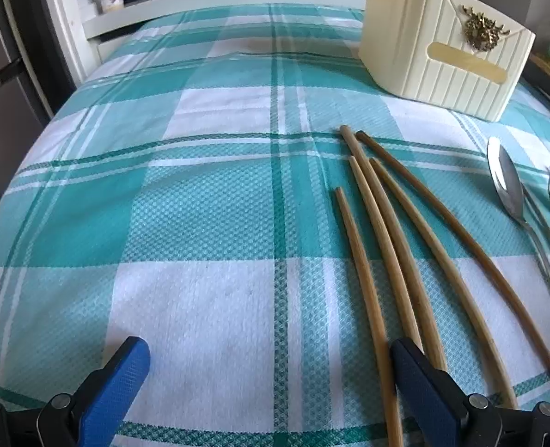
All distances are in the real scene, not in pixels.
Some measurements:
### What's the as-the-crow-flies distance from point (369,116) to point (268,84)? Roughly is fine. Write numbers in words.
ninety-three millimetres

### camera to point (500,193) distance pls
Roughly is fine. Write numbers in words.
one hundred fifty-five millimetres

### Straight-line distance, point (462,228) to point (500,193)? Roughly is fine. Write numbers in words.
fifty-nine millimetres

